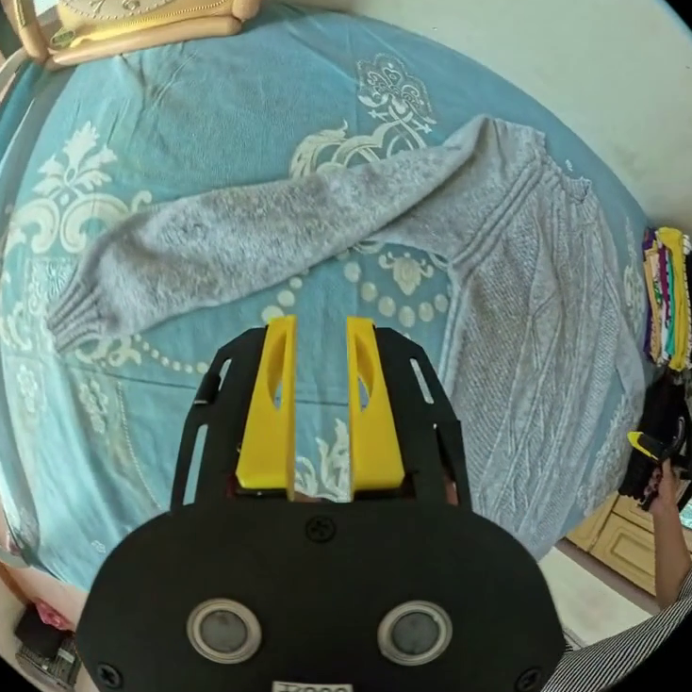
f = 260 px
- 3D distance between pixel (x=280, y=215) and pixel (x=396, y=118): 0.173 m.
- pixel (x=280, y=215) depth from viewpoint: 0.187 m.
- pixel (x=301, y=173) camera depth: 0.196 m.
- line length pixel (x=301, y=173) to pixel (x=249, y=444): 0.217 m.
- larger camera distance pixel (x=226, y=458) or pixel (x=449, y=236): Pixel (x=449, y=236).
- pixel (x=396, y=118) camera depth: 0.211 m.
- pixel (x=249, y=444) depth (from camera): 0.068 m.
